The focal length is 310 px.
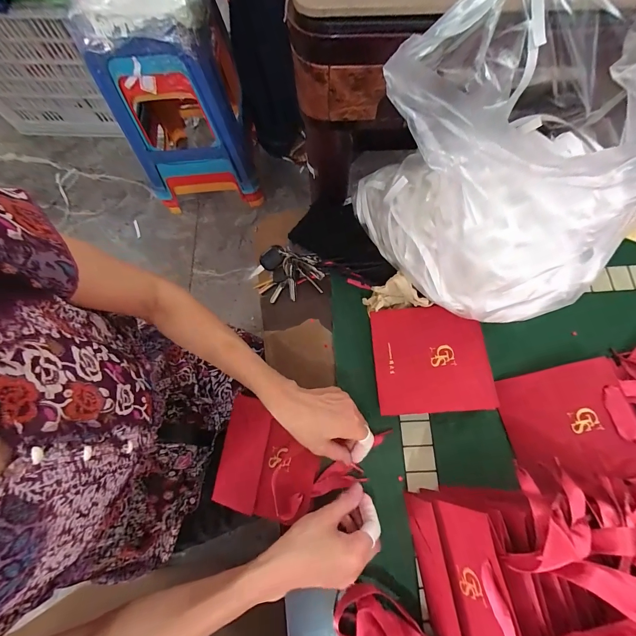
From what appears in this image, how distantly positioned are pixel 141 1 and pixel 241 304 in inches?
30.36

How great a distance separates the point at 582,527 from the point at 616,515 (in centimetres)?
6.0

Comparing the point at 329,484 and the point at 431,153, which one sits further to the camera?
the point at 329,484

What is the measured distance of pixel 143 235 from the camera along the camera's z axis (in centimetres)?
115.5

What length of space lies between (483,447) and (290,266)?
370mm

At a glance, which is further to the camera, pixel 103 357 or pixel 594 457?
pixel 594 457

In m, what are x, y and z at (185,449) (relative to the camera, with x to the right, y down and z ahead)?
(-0.192, 0.191, 0.456)

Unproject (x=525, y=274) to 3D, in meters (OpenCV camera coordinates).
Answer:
(0.200, -0.042, 0.303)

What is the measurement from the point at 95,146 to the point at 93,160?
79mm

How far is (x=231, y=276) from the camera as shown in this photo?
1039 millimetres

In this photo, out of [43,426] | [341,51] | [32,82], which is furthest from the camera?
[32,82]

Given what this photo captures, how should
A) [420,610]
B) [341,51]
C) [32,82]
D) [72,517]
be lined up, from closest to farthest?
[72,517] < [341,51] < [420,610] < [32,82]

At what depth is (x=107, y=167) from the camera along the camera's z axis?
1217 mm

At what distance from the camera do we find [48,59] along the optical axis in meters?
1.02

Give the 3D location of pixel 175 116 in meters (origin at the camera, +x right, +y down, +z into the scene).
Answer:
(-0.526, -0.741, 1.157)

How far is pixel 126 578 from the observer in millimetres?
429

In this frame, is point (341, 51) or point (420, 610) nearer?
point (341, 51)

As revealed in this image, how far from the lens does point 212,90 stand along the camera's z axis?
34.12 inches

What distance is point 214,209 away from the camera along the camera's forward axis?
1.12m

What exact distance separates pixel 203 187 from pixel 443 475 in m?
1.03

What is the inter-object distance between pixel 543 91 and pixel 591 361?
12.74 inches

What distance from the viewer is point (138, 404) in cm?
34.8

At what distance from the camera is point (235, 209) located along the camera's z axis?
109.1cm
